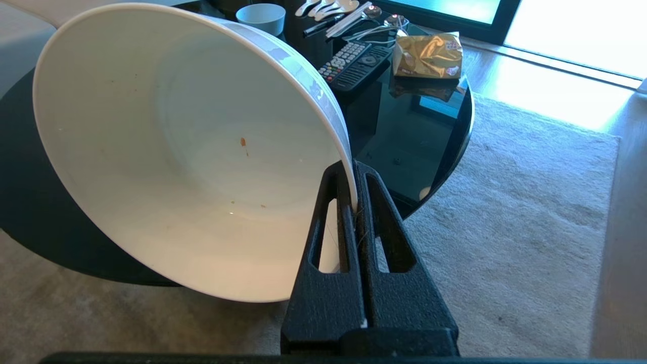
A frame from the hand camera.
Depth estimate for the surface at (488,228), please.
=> Roughly 96.6 cm.
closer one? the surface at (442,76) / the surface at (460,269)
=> The surface at (442,76).
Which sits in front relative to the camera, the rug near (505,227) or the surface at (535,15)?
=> The rug near (505,227).
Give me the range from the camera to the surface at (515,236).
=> Roughly 94.7 cm.
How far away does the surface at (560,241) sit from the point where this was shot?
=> Roughly 93.3 cm.
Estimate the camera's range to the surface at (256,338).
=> Roughly 75.8 cm.
